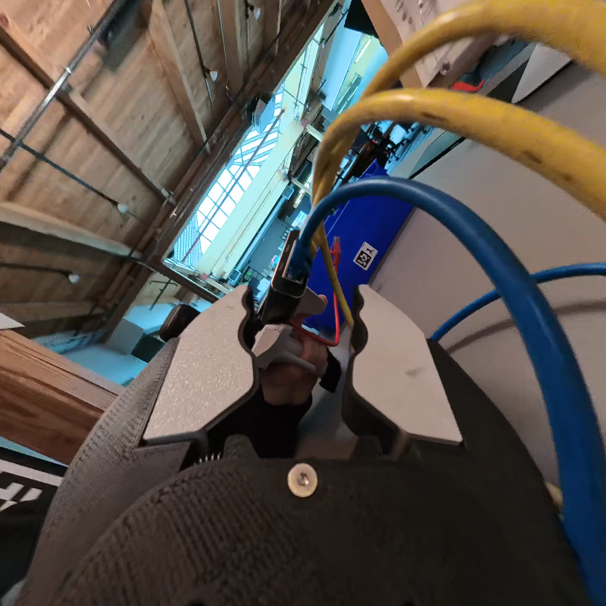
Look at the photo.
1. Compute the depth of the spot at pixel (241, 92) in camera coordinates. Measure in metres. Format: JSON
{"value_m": 4.964}
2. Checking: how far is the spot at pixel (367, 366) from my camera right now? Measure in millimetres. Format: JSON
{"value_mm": 80}
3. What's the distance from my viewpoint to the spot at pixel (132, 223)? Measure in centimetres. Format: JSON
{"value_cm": 460.1}
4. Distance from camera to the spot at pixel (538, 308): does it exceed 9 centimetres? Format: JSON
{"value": false}
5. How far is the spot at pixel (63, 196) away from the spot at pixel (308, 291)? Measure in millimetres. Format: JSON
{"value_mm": 4265}
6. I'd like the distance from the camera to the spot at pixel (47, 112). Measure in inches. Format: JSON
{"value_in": 95.5}
